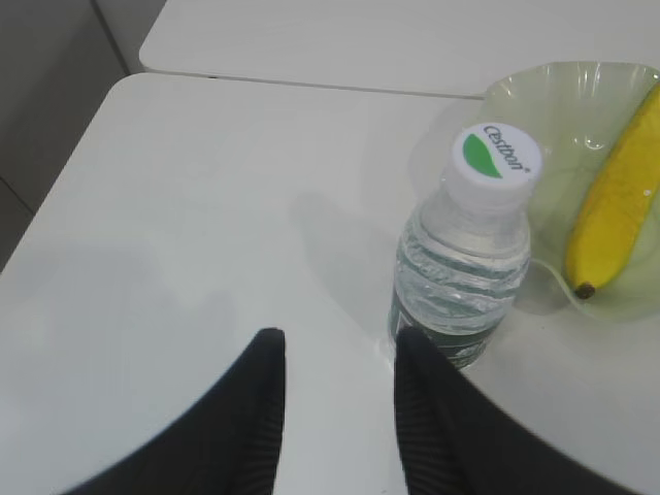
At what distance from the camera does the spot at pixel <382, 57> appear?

19.4 in or so.

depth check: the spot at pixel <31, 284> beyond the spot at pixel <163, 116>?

No

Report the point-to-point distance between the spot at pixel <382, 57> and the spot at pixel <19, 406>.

The distance is about 16.1 in.

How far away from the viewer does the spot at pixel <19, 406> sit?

Roughly 12.3 in.

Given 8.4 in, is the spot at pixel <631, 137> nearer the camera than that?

No

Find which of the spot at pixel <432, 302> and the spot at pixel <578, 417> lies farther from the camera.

That would be the spot at pixel <578, 417>.

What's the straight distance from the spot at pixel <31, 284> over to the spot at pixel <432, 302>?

Straight line: 11.4 in.

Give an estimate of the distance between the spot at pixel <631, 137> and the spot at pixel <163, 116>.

That's roughly 14.9 in.

